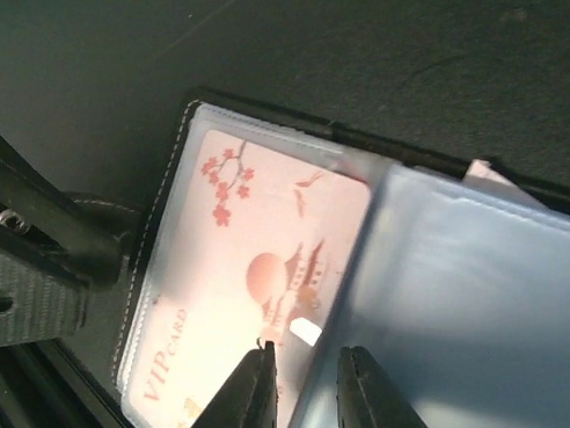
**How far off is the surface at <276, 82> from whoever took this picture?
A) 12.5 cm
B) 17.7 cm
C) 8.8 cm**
A) 12.5 cm

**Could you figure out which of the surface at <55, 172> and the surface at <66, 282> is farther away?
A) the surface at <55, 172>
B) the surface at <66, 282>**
A) the surface at <55, 172>

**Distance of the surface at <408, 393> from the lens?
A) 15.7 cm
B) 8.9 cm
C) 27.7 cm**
B) 8.9 cm

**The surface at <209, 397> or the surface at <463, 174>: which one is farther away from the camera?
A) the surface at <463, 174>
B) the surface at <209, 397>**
B) the surface at <209, 397>

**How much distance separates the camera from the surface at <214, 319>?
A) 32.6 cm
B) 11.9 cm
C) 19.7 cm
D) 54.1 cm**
B) 11.9 cm

